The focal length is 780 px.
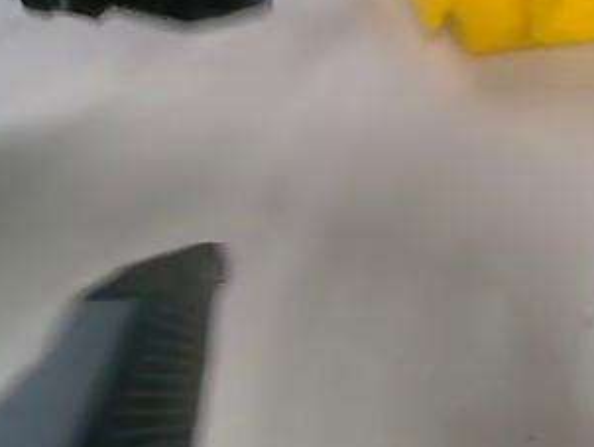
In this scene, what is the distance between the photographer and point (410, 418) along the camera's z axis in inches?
9.17

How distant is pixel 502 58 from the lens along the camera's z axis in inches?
15.58

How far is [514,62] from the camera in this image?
0.391 m

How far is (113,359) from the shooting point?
0.071 meters

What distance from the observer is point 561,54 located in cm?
39.2

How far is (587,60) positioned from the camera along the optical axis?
38.5cm

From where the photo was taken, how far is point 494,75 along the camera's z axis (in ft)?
1.258

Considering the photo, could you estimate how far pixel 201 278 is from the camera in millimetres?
98

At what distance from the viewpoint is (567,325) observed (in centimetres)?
25.0
